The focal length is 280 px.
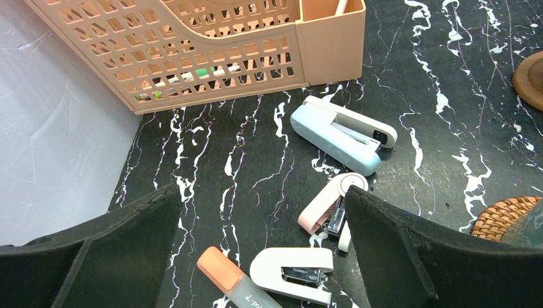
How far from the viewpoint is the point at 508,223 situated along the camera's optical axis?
0.216 metres

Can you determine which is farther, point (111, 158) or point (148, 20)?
point (111, 158)

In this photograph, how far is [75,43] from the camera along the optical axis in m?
0.303

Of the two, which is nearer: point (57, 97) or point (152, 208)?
point (152, 208)

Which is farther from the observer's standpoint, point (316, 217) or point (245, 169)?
point (245, 169)

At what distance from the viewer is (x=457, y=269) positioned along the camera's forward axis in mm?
67

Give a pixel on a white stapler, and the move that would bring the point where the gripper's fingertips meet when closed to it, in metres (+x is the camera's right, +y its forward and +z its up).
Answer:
(294, 269), offset (0.025, 0.072, -0.073)

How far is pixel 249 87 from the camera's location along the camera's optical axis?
1.166 feet

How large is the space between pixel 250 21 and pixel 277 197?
0.310 metres

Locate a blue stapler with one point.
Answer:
(342, 135)

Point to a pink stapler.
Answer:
(326,206)

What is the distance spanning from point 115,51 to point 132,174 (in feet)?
0.475

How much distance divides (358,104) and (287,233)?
0.548 feet

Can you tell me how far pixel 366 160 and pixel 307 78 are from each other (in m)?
0.138

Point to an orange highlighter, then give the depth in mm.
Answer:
[227, 279], 234 mm

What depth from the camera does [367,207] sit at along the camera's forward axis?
0.121 meters

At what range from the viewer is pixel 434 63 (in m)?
0.321

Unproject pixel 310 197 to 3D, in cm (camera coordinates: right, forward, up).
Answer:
(4.3, 27.3, -4.0)

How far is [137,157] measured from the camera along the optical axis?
0.359 metres

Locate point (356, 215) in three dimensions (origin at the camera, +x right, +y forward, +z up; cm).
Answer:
(4.4, 13.4, -2.8)

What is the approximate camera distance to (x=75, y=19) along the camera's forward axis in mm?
285
